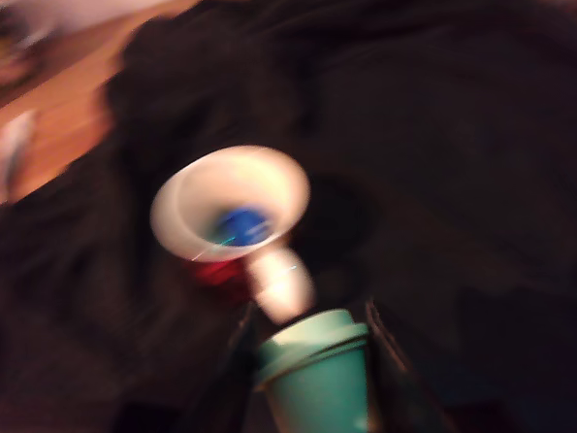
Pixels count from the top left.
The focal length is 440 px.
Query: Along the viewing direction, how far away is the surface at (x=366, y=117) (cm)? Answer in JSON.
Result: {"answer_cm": 39.7}
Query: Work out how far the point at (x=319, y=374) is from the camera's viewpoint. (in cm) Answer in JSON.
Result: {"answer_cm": 9.2}
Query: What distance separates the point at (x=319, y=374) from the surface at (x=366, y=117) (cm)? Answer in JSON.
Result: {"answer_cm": 33.4}
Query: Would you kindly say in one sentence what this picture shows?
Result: It shows a blurry close-up of a teal cup-like object at a gripper, near a whitish bowl or cup containing a blue item, on a dark cloth.
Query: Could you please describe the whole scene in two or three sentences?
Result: A blurry view shows a teal cup-like object with a rim between dark gripper fingers at the bottom of the picture. Just beyond it are a pale rounded object, something red, and a whitish bowl or cup with a shiny blue item inside. They rest on a dark cloth, with an orange-brown wooden-looking surface visible at the upper left.
